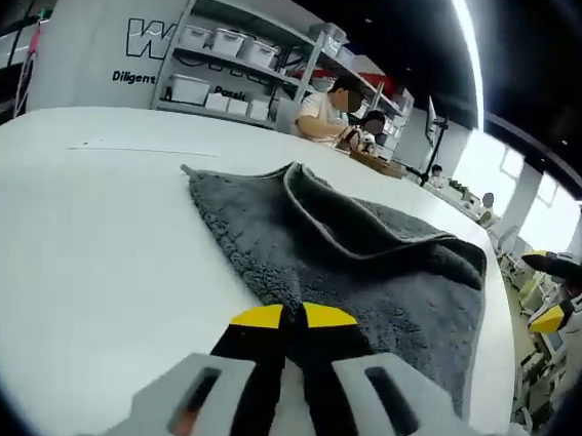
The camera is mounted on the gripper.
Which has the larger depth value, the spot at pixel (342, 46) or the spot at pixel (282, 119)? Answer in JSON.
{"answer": "spot at pixel (342, 46)"}
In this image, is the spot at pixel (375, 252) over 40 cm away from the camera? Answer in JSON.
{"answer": false}
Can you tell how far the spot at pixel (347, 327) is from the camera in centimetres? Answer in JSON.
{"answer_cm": 8.4}
